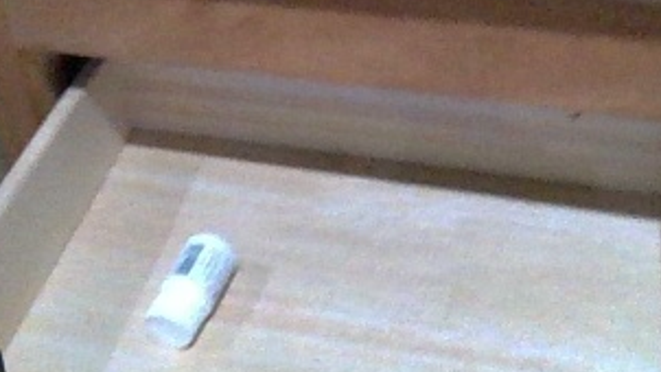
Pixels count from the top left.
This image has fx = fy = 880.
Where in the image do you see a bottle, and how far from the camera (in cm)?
(191, 289), 45 centimetres

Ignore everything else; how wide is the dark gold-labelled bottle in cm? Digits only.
Not visible.

